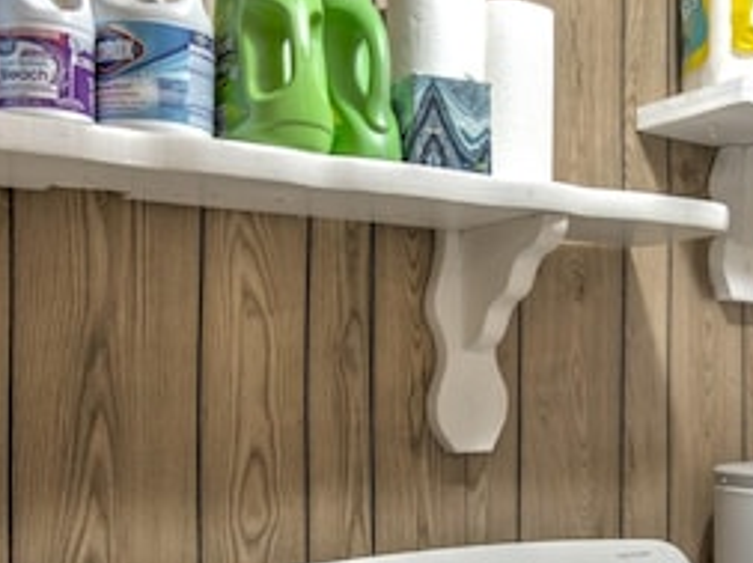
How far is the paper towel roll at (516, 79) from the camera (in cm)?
152.0
